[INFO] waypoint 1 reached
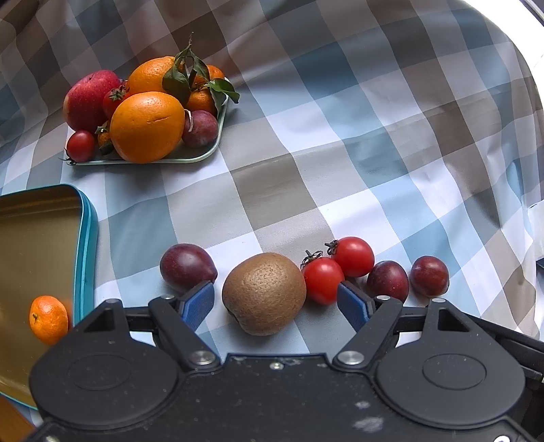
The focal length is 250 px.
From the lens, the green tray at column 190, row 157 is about nine inches away.
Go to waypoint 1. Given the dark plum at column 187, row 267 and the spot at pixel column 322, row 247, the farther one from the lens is the spot at pixel column 322, row 247.
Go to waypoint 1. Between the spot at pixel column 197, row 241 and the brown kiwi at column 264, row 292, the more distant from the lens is the spot at pixel column 197, row 241.
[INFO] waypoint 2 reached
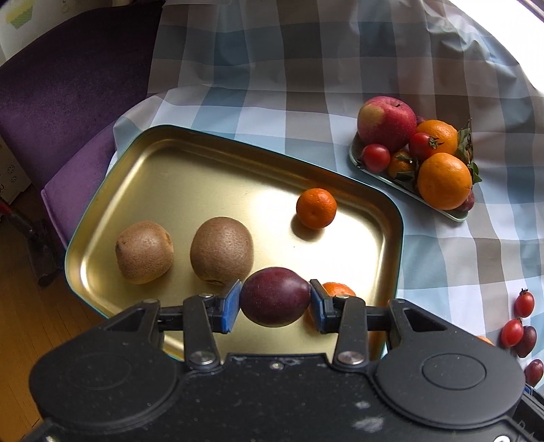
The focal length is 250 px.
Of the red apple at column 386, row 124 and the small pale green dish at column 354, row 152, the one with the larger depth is the small pale green dish.
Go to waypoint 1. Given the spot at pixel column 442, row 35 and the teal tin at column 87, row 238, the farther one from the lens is the spot at pixel column 442, row 35.
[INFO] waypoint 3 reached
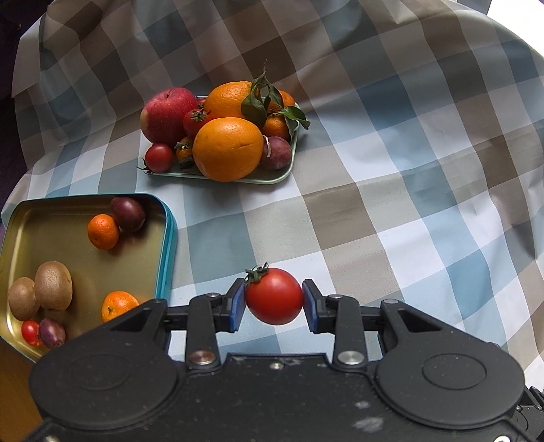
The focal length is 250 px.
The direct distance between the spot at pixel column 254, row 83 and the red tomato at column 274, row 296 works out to nine inches.
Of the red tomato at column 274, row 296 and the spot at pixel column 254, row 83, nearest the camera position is the red tomato at column 274, row 296.
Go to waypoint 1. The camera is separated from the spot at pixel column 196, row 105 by nine inches.
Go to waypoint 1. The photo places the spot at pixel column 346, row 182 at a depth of ten inches.
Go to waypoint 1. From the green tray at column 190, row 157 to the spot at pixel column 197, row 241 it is three inches.
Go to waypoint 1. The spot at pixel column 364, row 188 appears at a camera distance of ten inches.
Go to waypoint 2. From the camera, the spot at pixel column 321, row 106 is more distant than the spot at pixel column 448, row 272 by five inches.
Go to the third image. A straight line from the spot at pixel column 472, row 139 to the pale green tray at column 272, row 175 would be eleven inches long.
